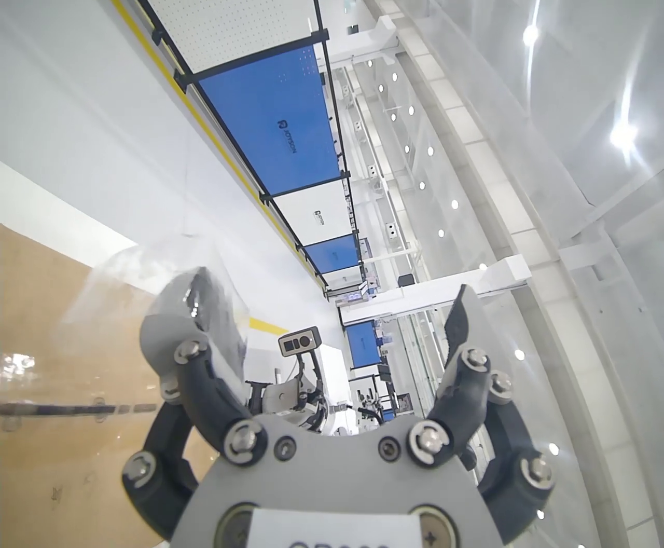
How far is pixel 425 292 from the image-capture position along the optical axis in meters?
5.765

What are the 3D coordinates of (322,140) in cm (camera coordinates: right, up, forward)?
(-16.3, 139.3, 256.1)

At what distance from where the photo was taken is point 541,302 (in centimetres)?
458.6

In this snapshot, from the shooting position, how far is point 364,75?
691.5 centimetres

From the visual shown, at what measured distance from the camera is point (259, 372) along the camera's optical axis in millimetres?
2084

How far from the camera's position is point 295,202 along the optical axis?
3.301m

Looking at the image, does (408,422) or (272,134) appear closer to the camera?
(408,422)

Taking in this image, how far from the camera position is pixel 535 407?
4.964m

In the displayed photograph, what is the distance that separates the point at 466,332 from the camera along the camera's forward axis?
9.5 centimetres

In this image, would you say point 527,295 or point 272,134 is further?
point 527,295

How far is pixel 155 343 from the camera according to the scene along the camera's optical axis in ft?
0.263

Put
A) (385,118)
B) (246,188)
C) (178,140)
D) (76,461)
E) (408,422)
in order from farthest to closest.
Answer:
(385,118) > (246,188) > (178,140) > (76,461) > (408,422)

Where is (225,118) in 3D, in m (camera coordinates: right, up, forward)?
(-1.004, 1.392, 2.152)

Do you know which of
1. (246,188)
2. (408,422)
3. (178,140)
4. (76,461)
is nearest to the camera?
(408,422)

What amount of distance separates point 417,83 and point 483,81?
1924 millimetres

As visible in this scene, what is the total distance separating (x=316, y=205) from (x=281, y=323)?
5.438 ft

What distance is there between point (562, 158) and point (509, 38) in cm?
236.3

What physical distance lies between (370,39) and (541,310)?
7092 millimetres

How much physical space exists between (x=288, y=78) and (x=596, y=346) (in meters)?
6.382

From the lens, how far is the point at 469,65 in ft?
16.244

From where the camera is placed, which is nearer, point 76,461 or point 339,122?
point 76,461

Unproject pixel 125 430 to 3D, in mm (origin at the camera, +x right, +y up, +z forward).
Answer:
(-186, -136, 203)

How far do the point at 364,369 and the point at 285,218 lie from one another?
438.8 cm
